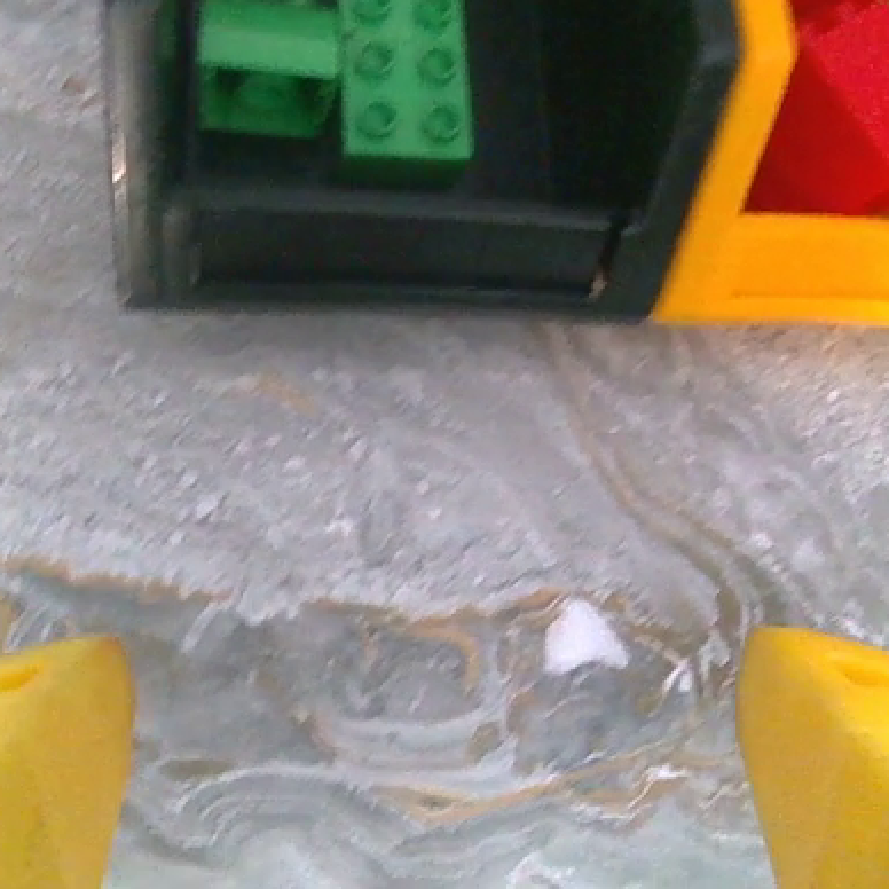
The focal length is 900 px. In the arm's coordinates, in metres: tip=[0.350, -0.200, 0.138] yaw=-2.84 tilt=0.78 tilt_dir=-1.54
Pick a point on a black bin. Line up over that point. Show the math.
Black bin: pixel (360, 246)
Spot straight below the gripper: (295, 651)
Gap right in the image: about 0.006 m
Gap up in the image: about 0.083 m
Image right, in the arm's axes = (cos(yaw), sin(yaw)) = (cos(-2.84), sin(-2.84)) = (-0.955, -0.297)
Image up, in the arm's axes = (-sin(yaw), cos(yaw)) = (0.297, -0.955)
Move = gap right * image right + gap up * image up = 0.006 * (-0.955, -0.297) + 0.083 * (0.297, -0.955) = (0.019, -0.081) m
New position = tip + move = (0.350, -0.200) + (0.019, -0.081) = (0.369, -0.281) m
Distance to move = sqrt(0.019^2 + (-0.081)^2) = 0.083 m
Lined up before moving (within 0.02 m)? 0.083 >= 0.02, so no
